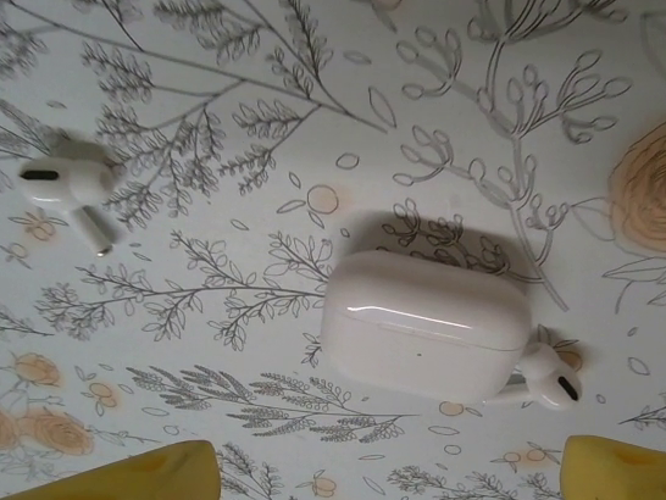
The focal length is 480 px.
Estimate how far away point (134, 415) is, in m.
0.197
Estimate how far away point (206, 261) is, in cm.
15.2
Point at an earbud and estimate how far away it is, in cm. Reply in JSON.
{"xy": [64, 183], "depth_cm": 13.0}
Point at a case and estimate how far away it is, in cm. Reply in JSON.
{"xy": [426, 327], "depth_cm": 12.8}
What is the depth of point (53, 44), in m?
0.122
